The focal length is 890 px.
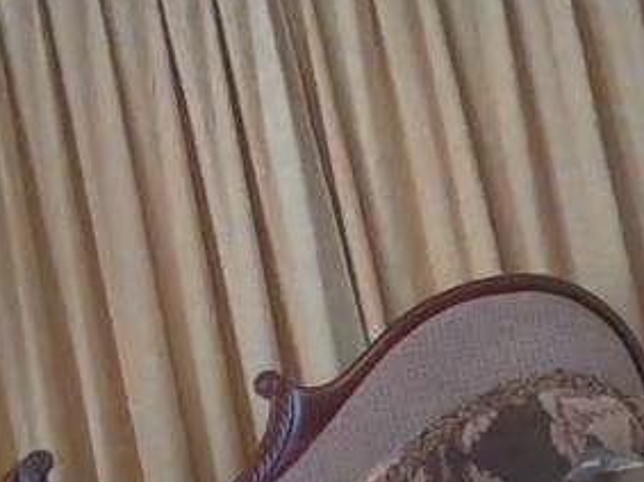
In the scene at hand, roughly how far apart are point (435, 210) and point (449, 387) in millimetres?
817

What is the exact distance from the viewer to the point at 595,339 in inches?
75.63

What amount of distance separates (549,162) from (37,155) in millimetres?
1480

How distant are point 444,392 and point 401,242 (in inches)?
30.43

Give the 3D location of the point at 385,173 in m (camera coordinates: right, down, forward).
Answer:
(0.180, -0.188, 2.602)

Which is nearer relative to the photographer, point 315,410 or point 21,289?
point 315,410

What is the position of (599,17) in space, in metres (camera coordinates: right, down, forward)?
(0.786, -0.631, 2.647)

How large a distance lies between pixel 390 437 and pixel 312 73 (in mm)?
1182

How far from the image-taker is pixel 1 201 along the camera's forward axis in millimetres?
2588

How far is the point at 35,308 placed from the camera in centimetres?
254.0

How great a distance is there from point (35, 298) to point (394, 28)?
130.8 centimetres

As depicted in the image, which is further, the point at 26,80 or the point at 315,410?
the point at 26,80

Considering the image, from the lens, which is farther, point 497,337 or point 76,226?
point 76,226

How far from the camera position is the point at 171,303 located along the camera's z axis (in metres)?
2.524

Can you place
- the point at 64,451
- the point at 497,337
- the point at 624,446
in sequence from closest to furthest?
the point at 624,446 → the point at 497,337 → the point at 64,451

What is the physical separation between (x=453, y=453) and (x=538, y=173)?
1169mm

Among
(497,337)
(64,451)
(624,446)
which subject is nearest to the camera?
(624,446)

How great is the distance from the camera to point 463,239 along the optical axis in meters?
2.556

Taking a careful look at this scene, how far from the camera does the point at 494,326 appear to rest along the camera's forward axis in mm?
1928

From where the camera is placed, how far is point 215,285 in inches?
99.53

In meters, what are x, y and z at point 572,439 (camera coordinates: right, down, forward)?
(0.455, 0.365, 1.620)

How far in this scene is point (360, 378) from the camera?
1.967m

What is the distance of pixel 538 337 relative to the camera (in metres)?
1.908
